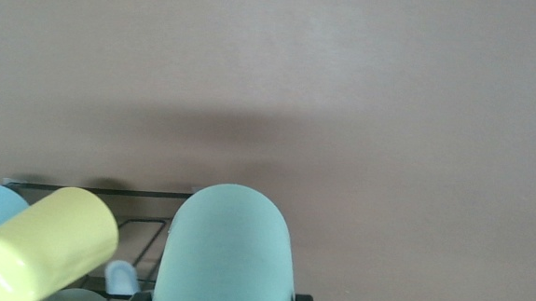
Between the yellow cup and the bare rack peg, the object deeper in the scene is the bare rack peg.
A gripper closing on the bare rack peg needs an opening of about 30 mm.
